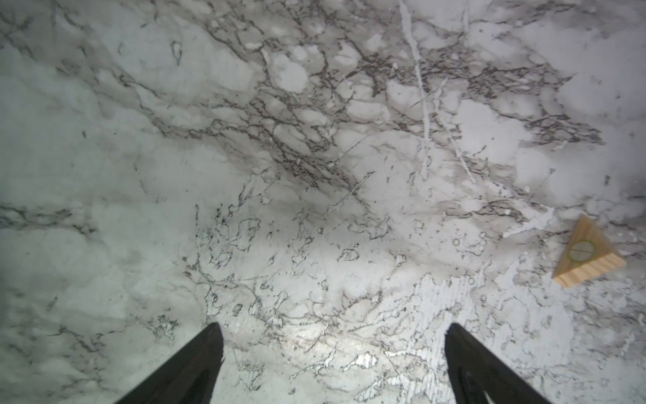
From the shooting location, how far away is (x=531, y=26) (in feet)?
0.60

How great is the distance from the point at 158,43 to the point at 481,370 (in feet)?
0.81

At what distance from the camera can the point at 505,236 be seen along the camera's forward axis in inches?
7.02

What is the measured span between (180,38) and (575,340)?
375mm

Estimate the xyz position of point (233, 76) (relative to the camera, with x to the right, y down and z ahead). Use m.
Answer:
(-0.073, -0.090, 0.166)

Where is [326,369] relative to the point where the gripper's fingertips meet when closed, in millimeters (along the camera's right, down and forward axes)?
(-4, 62, 74)

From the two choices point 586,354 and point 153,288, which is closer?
point 153,288

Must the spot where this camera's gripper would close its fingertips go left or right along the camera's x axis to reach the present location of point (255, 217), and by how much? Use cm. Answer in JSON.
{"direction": "left", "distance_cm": 5.6}

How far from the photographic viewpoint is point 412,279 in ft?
0.57

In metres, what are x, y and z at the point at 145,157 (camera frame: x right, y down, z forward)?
(-0.133, -0.033, 0.161)

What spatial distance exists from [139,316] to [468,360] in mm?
202

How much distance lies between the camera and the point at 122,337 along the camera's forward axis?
0.520 ft

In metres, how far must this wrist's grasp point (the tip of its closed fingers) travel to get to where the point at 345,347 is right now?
0.09

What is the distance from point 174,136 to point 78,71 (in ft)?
0.25

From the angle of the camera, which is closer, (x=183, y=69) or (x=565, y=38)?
(x=183, y=69)

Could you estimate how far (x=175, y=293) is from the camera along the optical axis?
0.529 ft

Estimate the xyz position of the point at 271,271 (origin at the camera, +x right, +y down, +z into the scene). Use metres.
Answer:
(-0.045, 0.044, 0.166)

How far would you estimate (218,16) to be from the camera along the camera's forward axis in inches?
6.51

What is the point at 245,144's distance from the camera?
166 mm

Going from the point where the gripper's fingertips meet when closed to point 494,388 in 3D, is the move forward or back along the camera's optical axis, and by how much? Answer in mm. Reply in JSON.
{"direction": "back", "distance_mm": 34}

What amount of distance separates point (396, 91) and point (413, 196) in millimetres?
77

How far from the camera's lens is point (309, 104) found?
16.9cm

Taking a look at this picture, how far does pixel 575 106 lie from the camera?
0.603 ft

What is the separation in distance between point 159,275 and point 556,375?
314 mm

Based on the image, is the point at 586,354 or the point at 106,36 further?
the point at 586,354
